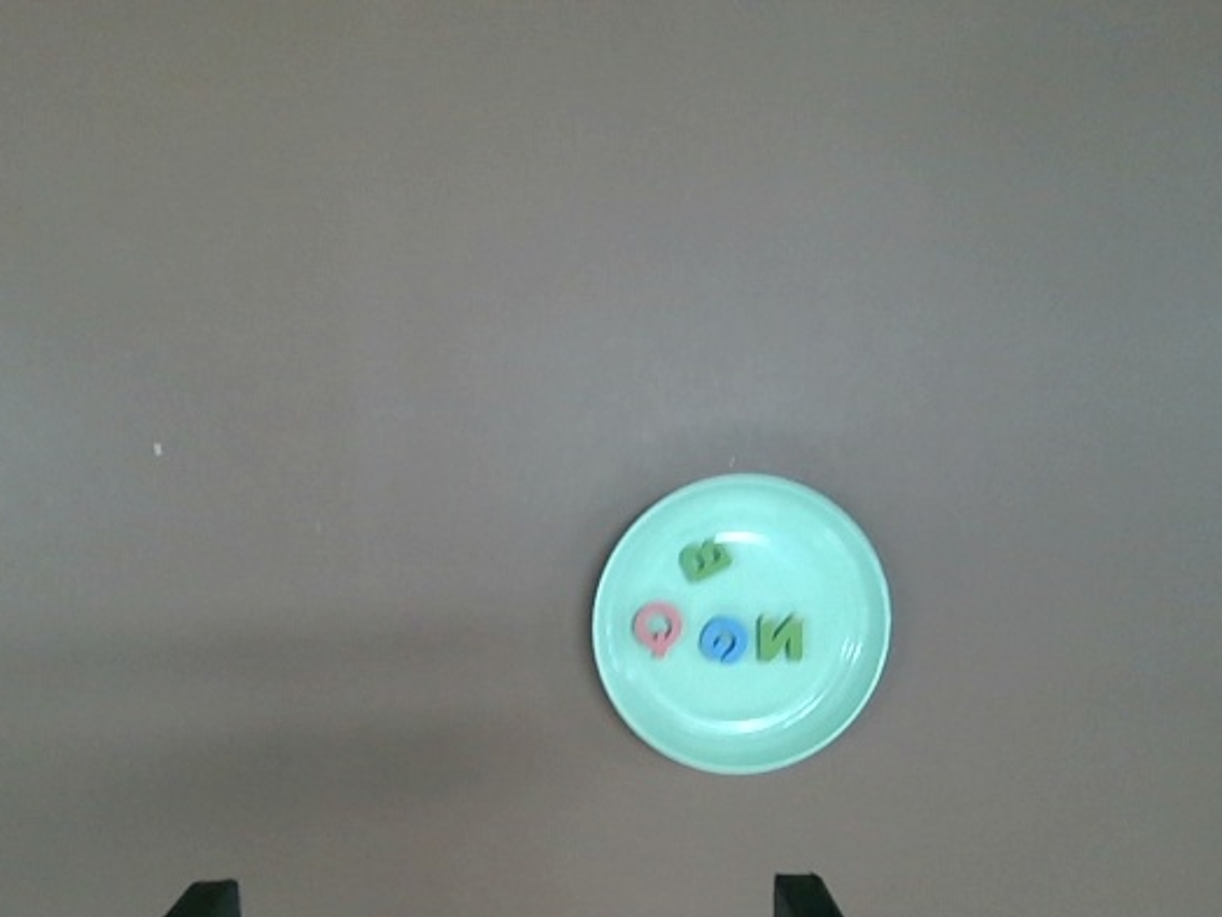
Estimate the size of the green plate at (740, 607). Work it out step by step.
Real size ~ 20.0 cm
Edge pixels: (634, 730), (847, 518)
Size in pixels = sqrt((847 - 634)**2 + (730 - 518)**2) = 301 px
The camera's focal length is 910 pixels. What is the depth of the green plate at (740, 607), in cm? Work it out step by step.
Distance = focal length * real size / size in pixels = 910 * 20.0 / 301 = 60.5 cm
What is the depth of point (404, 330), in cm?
60.1
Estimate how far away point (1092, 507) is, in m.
0.618
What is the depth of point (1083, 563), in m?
0.621
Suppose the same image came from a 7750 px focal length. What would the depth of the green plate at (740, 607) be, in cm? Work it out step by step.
Distance = focal length * real size / size in pixels = 7750 * 20.0 / 301 = 515.0 cm
